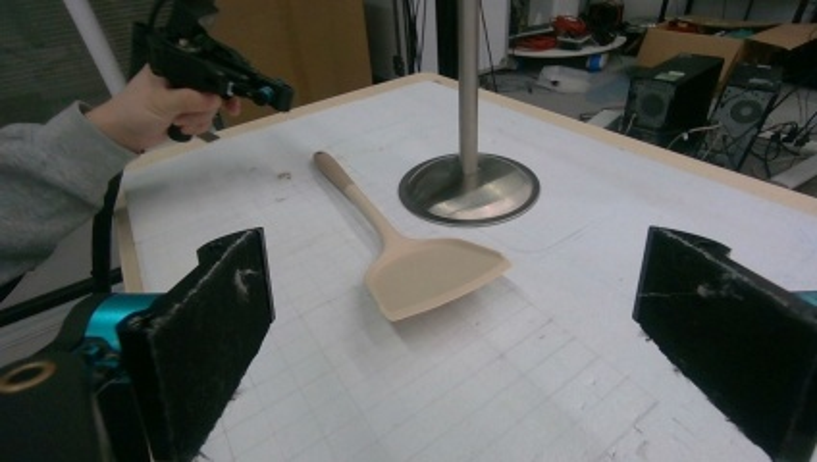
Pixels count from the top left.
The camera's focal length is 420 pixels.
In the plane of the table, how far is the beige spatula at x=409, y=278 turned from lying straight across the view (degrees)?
61 deg
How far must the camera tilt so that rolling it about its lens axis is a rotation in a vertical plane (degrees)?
36 deg
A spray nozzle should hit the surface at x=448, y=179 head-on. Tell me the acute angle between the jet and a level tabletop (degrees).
81 deg
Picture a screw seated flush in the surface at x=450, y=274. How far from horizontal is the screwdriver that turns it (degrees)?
74 deg
